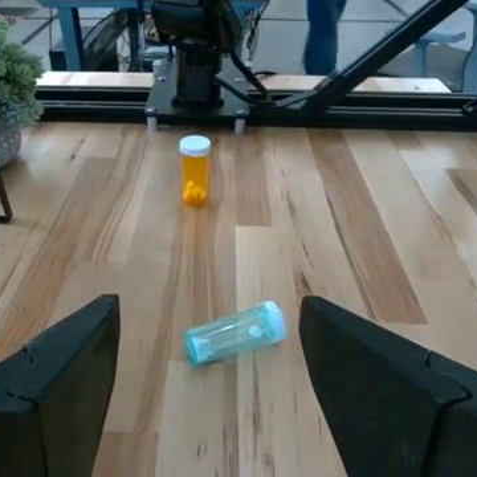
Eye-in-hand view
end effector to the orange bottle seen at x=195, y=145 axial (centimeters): 28.4
